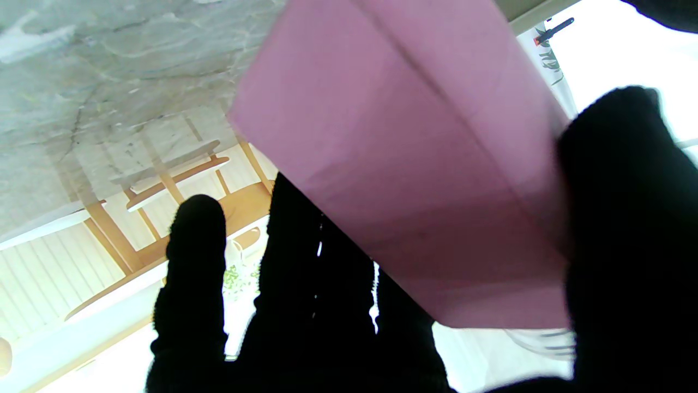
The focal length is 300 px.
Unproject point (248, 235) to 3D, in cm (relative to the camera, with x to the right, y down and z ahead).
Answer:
(-13.9, 5.5, 44.8)

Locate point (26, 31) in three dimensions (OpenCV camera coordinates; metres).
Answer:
(-0.100, -0.053, 0.092)

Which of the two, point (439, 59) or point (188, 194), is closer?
point (439, 59)

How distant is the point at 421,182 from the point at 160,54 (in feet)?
0.47

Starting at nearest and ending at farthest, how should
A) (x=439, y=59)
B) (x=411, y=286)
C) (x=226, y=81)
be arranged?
(x=439, y=59), (x=411, y=286), (x=226, y=81)

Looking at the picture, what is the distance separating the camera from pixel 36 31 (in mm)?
94

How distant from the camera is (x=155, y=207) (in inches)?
16.91

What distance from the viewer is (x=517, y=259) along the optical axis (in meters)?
0.07

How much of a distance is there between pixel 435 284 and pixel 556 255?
34 mm

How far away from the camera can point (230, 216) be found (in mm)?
449

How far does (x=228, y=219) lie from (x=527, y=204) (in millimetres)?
439

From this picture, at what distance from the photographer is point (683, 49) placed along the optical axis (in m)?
1.08

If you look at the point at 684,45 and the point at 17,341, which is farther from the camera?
the point at 684,45

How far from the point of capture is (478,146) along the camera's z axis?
0.188ft

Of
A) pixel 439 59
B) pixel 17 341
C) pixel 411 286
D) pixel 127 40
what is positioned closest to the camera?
pixel 439 59

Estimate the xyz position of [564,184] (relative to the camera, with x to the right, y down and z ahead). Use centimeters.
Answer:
(4.8, -0.3, 6.4)

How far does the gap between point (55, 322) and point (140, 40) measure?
41.4 centimetres

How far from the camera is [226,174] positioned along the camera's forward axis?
46.9cm

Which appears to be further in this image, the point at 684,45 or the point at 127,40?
the point at 684,45

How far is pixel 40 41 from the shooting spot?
9.8cm

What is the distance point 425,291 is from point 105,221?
0.47 meters

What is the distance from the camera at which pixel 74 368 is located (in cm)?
35.4

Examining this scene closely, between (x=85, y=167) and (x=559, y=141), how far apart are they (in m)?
0.31
